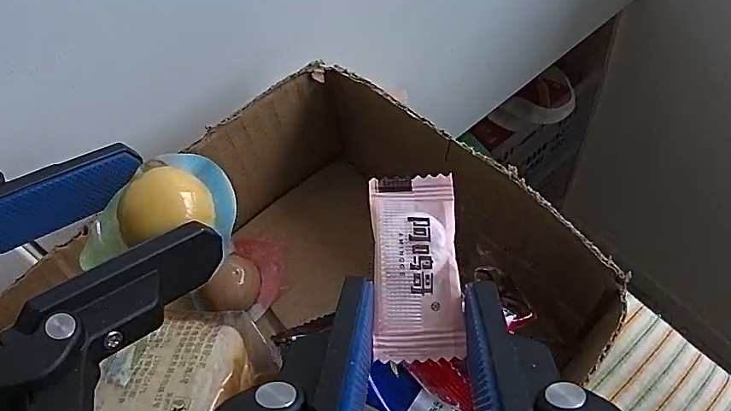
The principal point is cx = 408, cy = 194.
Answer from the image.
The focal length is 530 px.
<question>How is the pink snack packet positioned relative to the camera? Give its x, y, z in cm, where the axes are x right, y down, z forward.</question>
<answer>(0.1, 2.4, 12.5)</answer>
